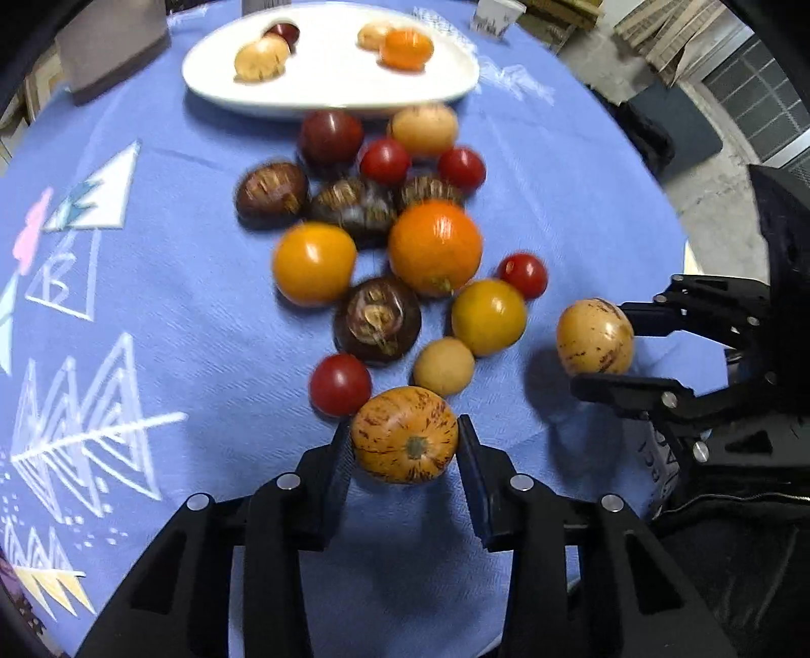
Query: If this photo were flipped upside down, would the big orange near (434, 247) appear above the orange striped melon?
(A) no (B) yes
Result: (A) no
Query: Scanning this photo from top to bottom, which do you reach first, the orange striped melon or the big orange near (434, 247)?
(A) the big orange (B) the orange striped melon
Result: (A) the big orange
